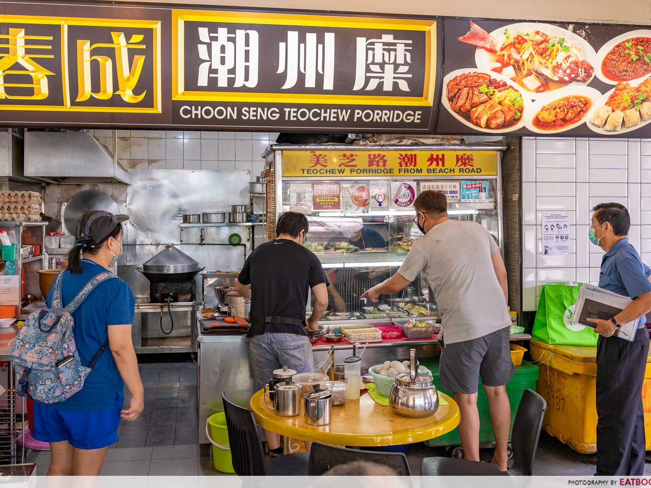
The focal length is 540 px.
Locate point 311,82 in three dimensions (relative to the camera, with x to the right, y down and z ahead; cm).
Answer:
(-10, -113, 376)

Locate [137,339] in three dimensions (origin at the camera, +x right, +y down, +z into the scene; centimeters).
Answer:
(-267, 136, 765)

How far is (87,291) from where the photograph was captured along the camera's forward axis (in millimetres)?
2667

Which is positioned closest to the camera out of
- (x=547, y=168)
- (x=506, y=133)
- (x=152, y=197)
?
(x=506, y=133)

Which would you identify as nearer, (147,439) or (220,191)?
(147,439)

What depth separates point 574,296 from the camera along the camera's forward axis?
15.5ft

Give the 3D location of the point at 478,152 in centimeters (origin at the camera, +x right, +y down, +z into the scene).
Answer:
(143, -85, 509)

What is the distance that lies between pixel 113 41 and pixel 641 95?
3973 millimetres

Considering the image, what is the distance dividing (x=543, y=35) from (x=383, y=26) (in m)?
1.23

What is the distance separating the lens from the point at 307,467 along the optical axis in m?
2.84

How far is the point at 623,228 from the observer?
12.0 feet

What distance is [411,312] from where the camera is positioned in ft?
17.1

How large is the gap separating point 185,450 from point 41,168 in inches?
148

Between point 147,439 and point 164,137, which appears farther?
point 164,137

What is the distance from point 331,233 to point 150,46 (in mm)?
2345

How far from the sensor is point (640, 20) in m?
4.26

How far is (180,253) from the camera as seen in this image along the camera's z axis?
25.4 ft

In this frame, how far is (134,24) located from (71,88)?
0.59m

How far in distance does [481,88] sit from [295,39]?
143 cm

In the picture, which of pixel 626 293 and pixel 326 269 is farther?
pixel 326 269

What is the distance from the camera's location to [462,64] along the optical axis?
3936mm

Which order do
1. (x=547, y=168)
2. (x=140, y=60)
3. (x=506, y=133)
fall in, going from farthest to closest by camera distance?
(x=547, y=168) > (x=506, y=133) > (x=140, y=60)

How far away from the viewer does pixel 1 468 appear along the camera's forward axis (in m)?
3.04
